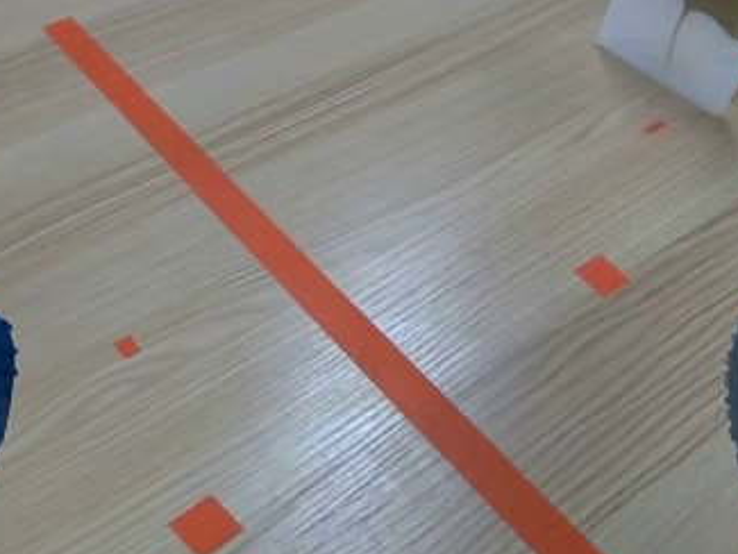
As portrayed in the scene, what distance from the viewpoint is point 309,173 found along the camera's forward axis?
432 mm

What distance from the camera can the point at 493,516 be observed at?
327mm

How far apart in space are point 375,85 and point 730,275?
0.651 feet

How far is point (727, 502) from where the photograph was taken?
1.113 feet

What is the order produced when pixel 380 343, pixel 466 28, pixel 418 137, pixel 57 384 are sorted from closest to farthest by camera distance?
pixel 57 384 → pixel 380 343 → pixel 418 137 → pixel 466 28

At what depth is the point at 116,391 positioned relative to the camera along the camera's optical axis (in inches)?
13.64

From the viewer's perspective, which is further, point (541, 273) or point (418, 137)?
point (418, 137)

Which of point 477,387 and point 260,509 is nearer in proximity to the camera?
point 260,509

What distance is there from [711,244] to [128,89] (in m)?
0.297

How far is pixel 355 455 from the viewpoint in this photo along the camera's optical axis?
33.8cm

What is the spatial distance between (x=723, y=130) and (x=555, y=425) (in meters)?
0.212

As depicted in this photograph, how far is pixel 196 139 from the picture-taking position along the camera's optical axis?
0.441 meters

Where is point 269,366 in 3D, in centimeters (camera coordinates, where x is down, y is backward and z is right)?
(3.6, -36.0, -4.1)

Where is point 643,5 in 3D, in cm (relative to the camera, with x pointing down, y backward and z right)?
(-14.3, -48.4, 14.3)

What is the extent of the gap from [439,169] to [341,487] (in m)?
0.177

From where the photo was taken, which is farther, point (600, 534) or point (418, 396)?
point (418, 396)

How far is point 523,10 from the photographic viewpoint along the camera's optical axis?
53.0 centimetres

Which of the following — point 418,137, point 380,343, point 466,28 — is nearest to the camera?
point 380,343

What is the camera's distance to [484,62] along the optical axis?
0.496 meters

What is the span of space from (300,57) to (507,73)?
112mm

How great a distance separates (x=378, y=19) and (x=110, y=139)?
172mm

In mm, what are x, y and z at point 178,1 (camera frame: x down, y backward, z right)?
(-159, -511, -110)

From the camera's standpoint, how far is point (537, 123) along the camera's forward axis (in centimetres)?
46.8
